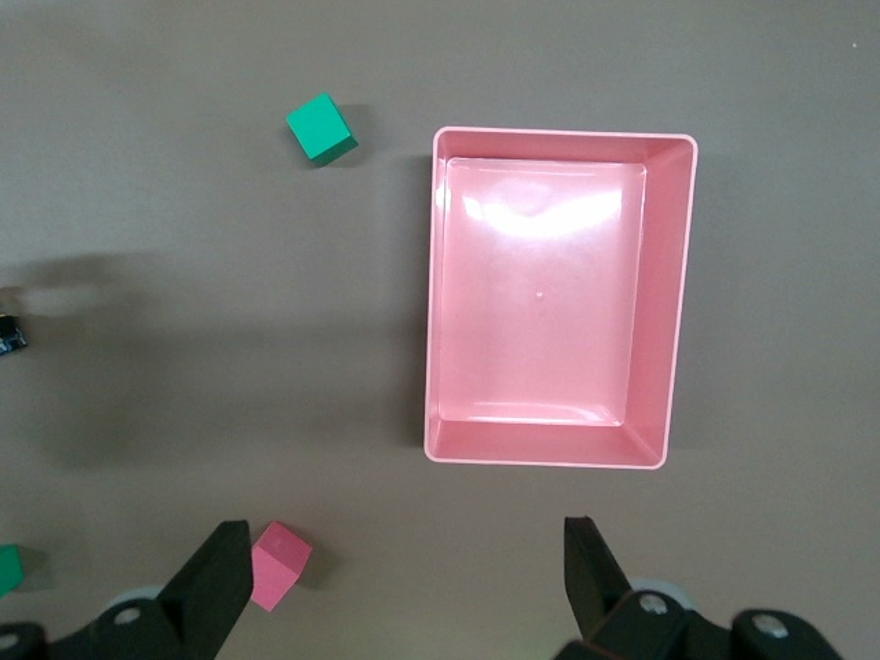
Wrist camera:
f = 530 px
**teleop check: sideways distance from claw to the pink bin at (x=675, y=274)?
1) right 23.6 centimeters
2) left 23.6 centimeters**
1)

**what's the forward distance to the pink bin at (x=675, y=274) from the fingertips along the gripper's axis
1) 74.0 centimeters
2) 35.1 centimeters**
2)

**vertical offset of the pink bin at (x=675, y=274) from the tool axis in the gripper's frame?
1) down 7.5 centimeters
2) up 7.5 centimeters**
2)

